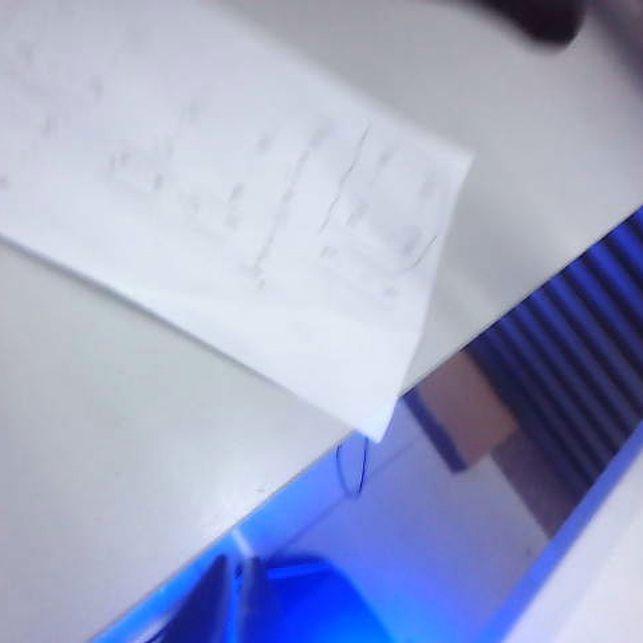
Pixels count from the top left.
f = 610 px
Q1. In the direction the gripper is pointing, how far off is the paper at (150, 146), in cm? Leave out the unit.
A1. 25.4

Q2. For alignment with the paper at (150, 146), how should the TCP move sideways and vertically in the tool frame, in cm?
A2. left 6.9; up 0.7

